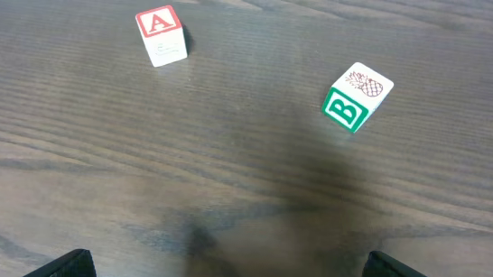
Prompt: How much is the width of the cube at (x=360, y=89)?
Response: 1.2 inches.

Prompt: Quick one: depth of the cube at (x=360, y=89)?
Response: 7.5 inches.

